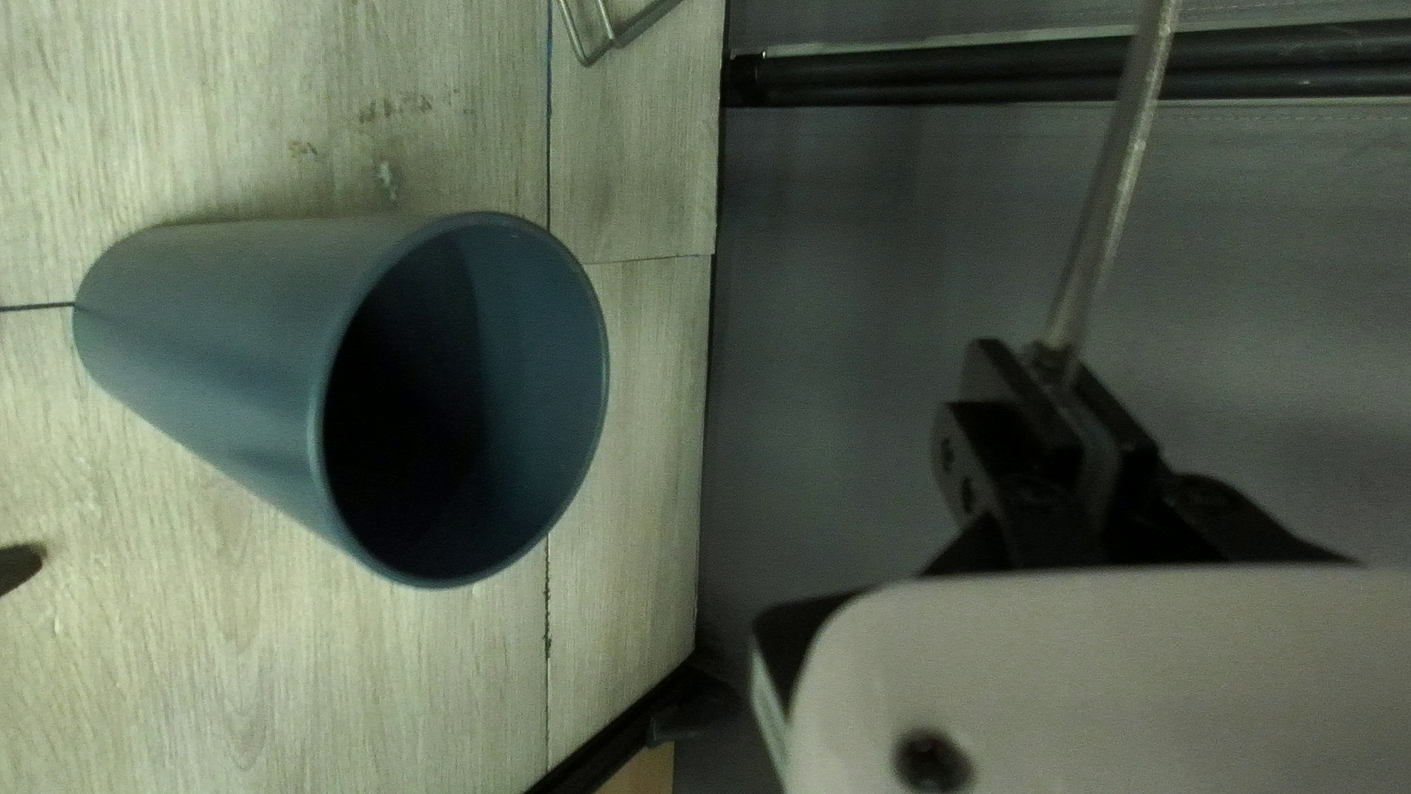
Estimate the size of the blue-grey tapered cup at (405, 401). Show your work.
Physical span ≈ 13.2 cm
Edges: (135, 411), (606, 395)
Apparent span = √((606 − 135)² + (411 − 395)²) = 471 px
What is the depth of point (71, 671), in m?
0.256
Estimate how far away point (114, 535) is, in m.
0.260
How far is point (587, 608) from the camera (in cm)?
48.7
